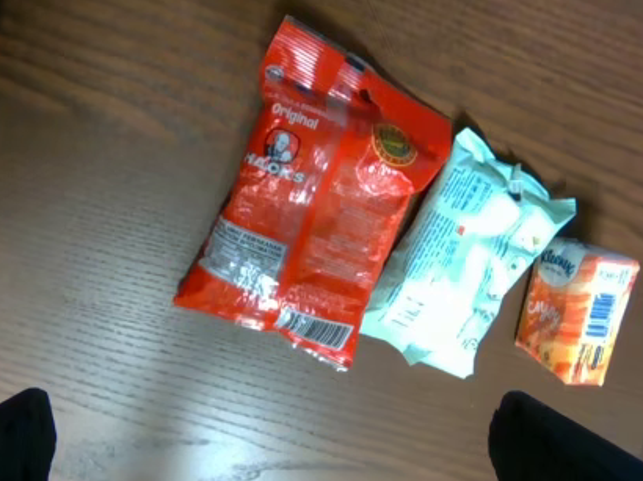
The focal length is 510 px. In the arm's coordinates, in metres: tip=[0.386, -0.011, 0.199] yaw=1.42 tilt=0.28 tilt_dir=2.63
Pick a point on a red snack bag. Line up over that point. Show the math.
Red snack bag: pixel (350, 143)
Going straight down, the gripper lands at: (232, 238)
Offset right in the picture ≈ 0.060 m
Offset up in the picture ≈ 0.051 m
Picture right, in the arm's axes = (cos(yaw), sin(yaw)) = (cos(1.42), sin(1.42)) = (0.150, 0.989)
Picture up, in the arm's axes = (-sin(yaw), cos(yaw)) = (-0.989, 0.150)
Move = offset right × picture right + offset up × picture up = 0.060 × (0.150, 0.989) + 0.051 × (-0.989, 0.150) = (-0.041, 0.067) m
Goal = tip + move = (0.386, -0.011) + (-0.041, 0.067) = (0.345, 0.056) m
Length of the move = √((-0.041)² + 0.067²) = 0.079 m
Lined up already (within 0.02 m)? 0.079 ≥ 0.02, so no
